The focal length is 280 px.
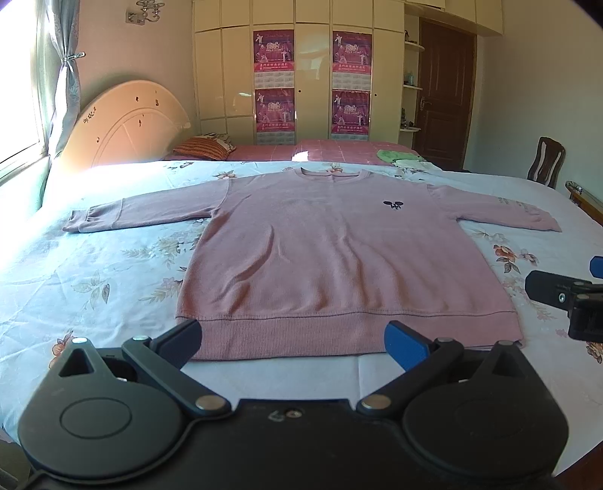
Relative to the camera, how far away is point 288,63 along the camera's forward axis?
7.318 feet

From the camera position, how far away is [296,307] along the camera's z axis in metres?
0.338

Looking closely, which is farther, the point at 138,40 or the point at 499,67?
the point at 499,67

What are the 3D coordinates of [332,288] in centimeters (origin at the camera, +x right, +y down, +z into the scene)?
(4.8, 4.0, 36.6)

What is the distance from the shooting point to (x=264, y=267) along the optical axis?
40.5 centimetres

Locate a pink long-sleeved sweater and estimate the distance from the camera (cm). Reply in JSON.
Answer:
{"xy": [332, 256], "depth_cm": 42.4}

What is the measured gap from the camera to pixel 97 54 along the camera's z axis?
2.962ft

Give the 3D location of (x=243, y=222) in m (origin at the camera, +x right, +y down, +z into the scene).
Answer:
(-0.098, -0.067, 0.518)

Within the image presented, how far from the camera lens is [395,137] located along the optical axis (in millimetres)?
2657

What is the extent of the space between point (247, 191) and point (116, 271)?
348 millimetres

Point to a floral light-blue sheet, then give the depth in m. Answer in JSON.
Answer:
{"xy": [112, 271], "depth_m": 0.393}

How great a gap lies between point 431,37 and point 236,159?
273.4 centimetres

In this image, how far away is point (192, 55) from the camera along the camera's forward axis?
2082 millimetres

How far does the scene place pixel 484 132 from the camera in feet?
8.845

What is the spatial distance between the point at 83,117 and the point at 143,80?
65.8 cm

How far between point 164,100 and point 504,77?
11.300 feet

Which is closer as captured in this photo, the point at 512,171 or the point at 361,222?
the point at 361,222

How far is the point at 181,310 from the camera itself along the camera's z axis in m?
0.327

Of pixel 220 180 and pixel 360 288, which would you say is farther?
pixel 220 180
